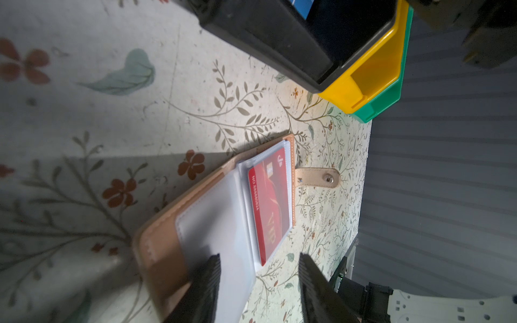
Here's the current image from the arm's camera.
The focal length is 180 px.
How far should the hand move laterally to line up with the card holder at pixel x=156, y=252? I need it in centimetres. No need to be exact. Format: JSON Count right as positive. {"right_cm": -4}
